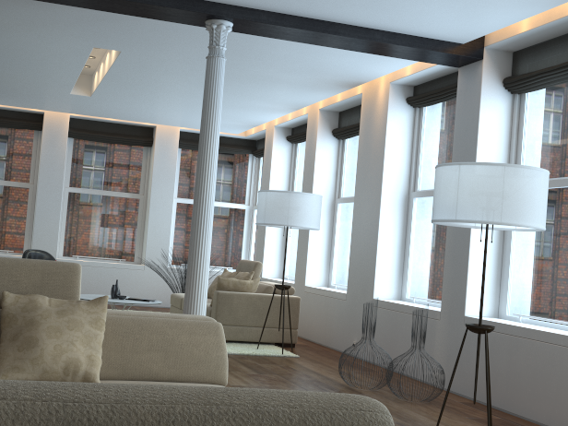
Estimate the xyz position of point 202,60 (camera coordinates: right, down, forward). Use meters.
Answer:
(-0.85, -1.58, 8.44)

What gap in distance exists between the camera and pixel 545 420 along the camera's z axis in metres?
5.97

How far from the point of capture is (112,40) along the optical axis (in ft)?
25.8

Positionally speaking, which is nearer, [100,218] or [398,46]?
[398,46]

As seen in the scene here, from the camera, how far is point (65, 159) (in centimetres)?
1298

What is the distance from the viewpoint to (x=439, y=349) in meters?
7.41

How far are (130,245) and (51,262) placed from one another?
9600 mm

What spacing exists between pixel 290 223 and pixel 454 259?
1887 millimetres

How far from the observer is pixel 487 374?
510cm

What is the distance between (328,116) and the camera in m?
10.9

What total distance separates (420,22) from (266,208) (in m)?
2.81

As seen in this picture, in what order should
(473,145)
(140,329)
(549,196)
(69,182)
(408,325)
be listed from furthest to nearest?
(69,182), (408,325), (473,145), (549,196), (140,329)

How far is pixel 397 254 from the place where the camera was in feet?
29.1

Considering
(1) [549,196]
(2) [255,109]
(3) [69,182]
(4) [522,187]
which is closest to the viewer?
(4) [522,187]

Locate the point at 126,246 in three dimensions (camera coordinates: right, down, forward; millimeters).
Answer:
(-2644, 565, 13617)

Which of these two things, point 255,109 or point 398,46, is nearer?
point 398,46

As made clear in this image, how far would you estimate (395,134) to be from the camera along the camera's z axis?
8889 mm

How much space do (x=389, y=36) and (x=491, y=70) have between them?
1.00 meters

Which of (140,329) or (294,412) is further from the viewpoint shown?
(140,329)

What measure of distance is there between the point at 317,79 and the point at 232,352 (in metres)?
3.09

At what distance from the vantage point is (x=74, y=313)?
393 cm

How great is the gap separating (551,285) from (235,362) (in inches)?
117

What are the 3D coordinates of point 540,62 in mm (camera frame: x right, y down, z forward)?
(2110, -1242, 6878)
